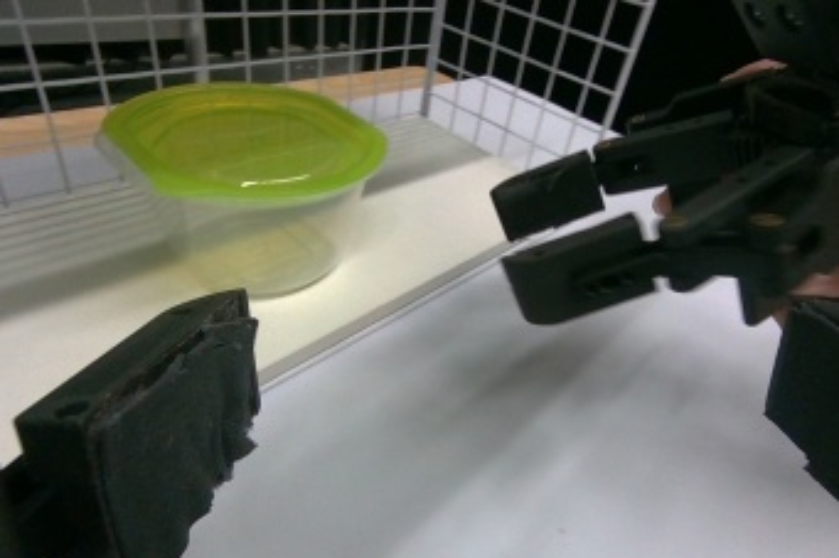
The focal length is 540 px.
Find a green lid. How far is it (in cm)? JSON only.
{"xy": [225, 141], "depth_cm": 23.2}
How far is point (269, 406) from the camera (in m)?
0.21
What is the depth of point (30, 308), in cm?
20.7
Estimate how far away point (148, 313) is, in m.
0.22
